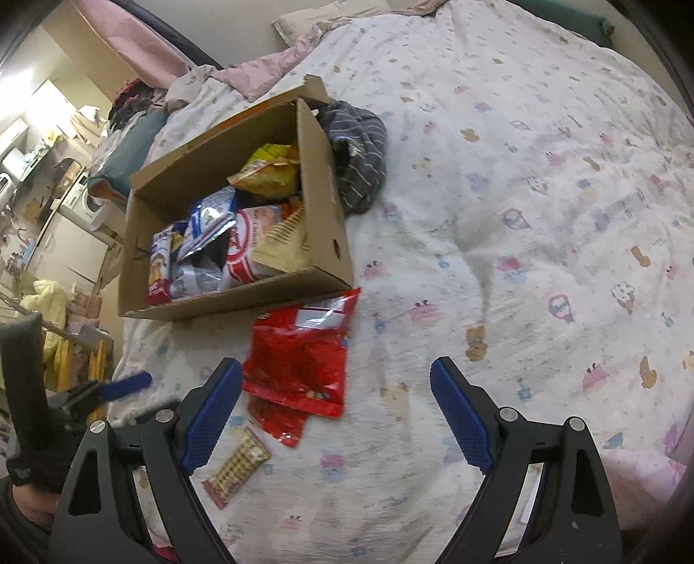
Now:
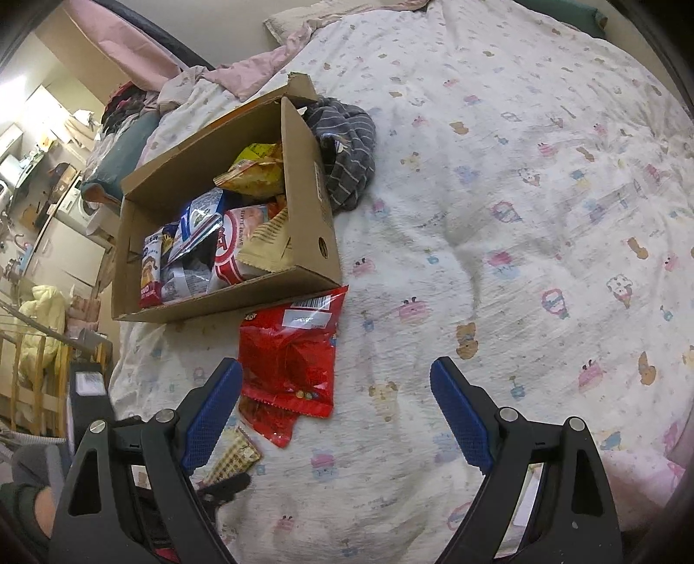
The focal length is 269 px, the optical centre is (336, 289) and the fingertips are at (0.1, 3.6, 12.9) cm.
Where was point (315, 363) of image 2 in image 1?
[327, 364]
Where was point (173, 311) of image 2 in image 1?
[181, 309]
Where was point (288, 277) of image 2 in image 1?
[303, 278]
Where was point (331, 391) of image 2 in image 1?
[342, 392]
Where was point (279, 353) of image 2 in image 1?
[291, 353]
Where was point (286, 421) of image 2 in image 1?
[295, 421]
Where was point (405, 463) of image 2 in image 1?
[415, 463]
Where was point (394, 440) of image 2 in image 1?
[404, 440]
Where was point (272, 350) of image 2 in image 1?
[284, 350]
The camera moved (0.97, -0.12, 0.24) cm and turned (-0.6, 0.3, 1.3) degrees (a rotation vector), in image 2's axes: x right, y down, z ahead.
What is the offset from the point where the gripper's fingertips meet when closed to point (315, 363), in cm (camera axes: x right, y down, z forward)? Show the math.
Match in image 1: (327, 364)
Lens distortion: small
Without the rotation = (327, 364) rotated by (0.6, -0.3, -1.3) degrees = (327, 361)
Parallax in x = 327 - 315 = 12 px
Pixels from centre = 327 - 336 = -9 px
Depth = (focal length · move right - pixels from centre · move ahead) / parallax = (269 · 0.97 - (-9) · 0.24) / 12 = (260.93 - (-2.16)) / 12 = 263.09 / 12 = 21.9 cm
Right of the camera ≈ -1.7 cm
Down from the camera ≈ 6.3 cm
Offset = (right, down, depth) - fingertips = (-1.7, 6.3, 21.9) - (0.1, 3.6, 12.9) = (-1.8, 2.7, 9.0) cm
Between the fingers? no
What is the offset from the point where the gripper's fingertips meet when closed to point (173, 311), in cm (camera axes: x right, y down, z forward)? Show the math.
Match in image 1: (181, 309)
Lens distortion: too large to triangulate
Depth ≈ 24.1 cm
Right of the camera ≈ -16.9 cm
Down from the camera ≈ 2.3 cm
Offset = (right, down, depth) - fingertips = (-16.9, 2.3, 24.1) - (0.1, 3.6, 12.9) = (-17.0, -1.3, 11.2) cm
Between the fingers? no
